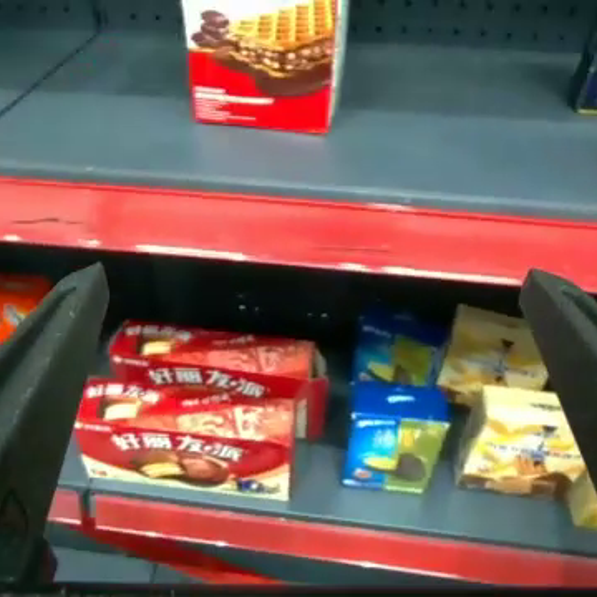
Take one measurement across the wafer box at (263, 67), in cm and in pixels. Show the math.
True size ≈ 10.2 cm
Opposite edges: (189, 67), (339, 67)
Size in pixels = 339 - 189 = 150 px
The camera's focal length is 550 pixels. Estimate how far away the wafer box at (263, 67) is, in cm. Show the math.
Depth = focal length · true size / size in pixels = 550 · 10.2 / 150 = 37.4 cm
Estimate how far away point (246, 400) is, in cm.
60.8
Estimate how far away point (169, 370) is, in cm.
65.6
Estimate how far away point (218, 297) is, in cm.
80.0
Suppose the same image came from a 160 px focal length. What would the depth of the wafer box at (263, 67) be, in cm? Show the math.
Depth = focal length · true size / size in pixels = 160 · 10.2 / 150 = 10.9 cm
